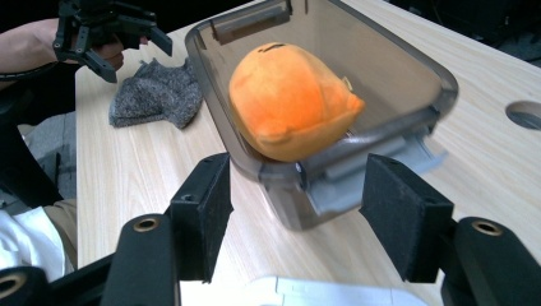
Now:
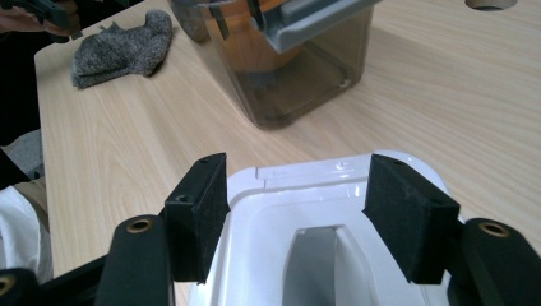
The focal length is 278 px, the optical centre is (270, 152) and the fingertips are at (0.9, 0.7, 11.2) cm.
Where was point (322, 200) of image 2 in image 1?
out of view
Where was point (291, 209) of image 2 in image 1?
out of view
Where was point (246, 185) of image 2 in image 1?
[265, 298]
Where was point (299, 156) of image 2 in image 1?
[318, 268]
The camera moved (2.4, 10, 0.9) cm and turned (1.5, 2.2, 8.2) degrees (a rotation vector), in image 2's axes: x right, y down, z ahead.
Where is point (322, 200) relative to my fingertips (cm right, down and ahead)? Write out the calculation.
Match in image 1: out of view, so can't triangulate
Depth by eye ≈ 19.8 cm
Right of the camera = (x - centre x) × depth / focal length = (322 - 270) × 19.8 / 278 = 3.7 cm
Down from the camera = (y - centre y) × depth / focal length = (200 - 152) × 19.8 / 278 = 3.4 cm
From the fingertips = (right, down, depth) - fingertips = (3.7, 3.4, 19.8) - (0.9, 0.7, 11.2) = (2.8, 2.7, 8.6) cm
If I closed now, would that point be between the fingertips? no
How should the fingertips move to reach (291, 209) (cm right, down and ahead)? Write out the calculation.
Match in image 1: out of view, so can't triangulate
Depth by eye ≈ 19.5 cm
Right of the camera = (x - centre x) × depth / focal length = (291 - 270) × 19.5 / 278 = 1.5 cm
Down from the camera = (y - centre y) × depth / focal length = (209 - 152) × 19.5 / 278 = 4.0 cm
From the fingertips = (right, down, depth) - fingertips = (1.5, 4.0, 19.5) - (0.9, 0.7, 11.2) = (0.6, 3.3, 8.3) cm
If I closed now, would that point be between the fingertips? no
